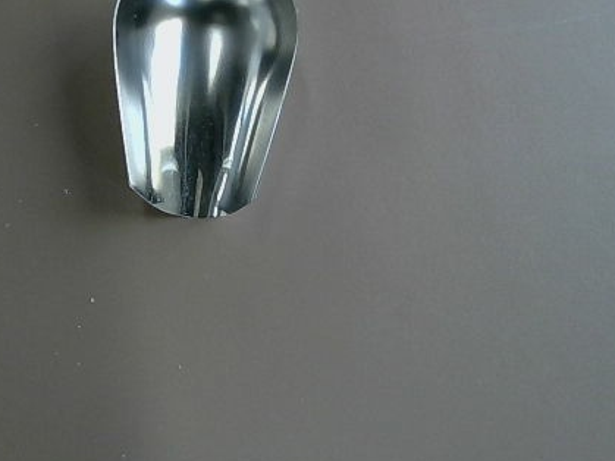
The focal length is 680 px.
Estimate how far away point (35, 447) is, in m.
0.37
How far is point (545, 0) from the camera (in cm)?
39.2
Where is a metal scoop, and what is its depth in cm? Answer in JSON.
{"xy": [206, 13], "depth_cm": 36.9}
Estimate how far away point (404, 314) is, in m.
0.38
